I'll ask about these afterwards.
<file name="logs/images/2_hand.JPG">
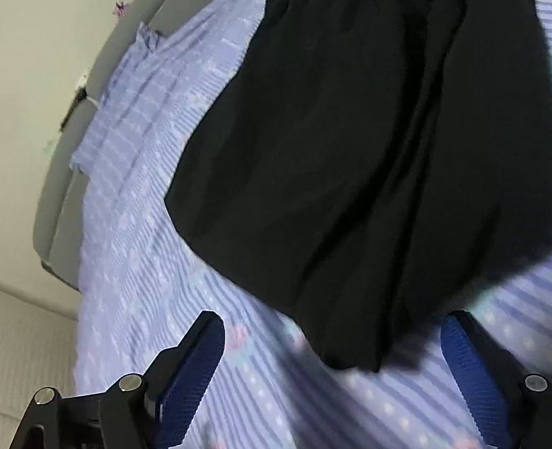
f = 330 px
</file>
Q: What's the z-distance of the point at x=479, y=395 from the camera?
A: 6.5 cm.
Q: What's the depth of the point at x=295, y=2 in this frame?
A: 24.2 cm.
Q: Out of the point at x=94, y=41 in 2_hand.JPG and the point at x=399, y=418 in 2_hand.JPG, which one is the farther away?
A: The point at x=94, y=41 in 2_hand.JPG.
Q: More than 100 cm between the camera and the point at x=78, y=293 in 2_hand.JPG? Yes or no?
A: Yes.
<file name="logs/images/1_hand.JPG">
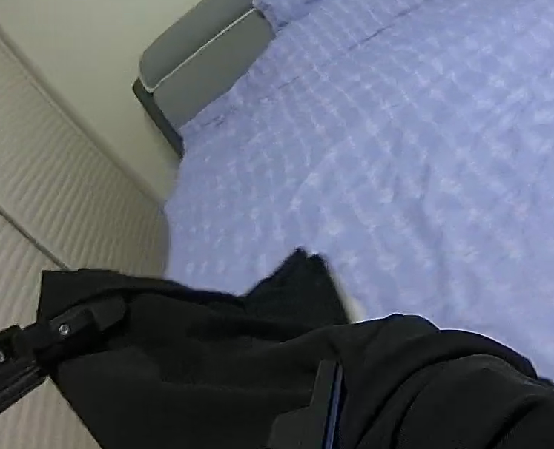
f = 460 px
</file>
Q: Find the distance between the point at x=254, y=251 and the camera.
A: 90.3 cm.
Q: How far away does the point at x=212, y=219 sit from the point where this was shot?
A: 112.6 cm.
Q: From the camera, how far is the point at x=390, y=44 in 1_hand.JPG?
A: 122.0 cm.
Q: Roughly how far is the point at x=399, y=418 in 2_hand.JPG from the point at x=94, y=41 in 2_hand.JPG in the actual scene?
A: 200.1 cm.
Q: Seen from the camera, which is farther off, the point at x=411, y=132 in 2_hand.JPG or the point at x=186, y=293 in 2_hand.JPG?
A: The point at x=186, y=293 in 2_hand.JPG.
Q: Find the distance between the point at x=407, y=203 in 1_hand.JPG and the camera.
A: 70.0 cm.
